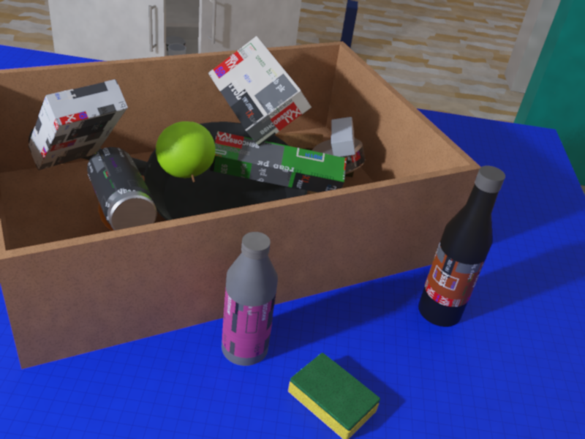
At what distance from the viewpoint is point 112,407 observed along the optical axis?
698 mm

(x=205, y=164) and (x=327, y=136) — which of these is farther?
(x=327, y=136)

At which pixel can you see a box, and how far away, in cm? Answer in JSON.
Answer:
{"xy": [278, 164], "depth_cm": 90.7}

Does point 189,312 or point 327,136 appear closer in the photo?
point 189,312

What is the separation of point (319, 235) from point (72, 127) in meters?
0.322

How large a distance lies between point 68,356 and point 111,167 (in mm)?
234

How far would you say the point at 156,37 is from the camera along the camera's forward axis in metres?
2.023

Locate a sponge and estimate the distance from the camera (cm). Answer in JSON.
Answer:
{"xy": [333, 395], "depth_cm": 71.3}

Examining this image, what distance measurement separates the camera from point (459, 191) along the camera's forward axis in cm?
86.0

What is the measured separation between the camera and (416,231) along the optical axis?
876mm

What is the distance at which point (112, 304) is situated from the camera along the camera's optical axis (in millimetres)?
718

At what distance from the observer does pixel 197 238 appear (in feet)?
2.328

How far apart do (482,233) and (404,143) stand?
27.0cm

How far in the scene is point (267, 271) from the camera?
686 mm

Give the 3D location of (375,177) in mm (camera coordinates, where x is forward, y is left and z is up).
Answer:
(1080, -141, 72)

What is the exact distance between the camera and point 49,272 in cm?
65.2

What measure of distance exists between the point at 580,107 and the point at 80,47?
177.1 cm

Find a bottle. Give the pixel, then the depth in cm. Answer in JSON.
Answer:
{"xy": [461, 253], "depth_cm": 76.9}

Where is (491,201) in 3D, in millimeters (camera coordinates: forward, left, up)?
(736, -231, 21)
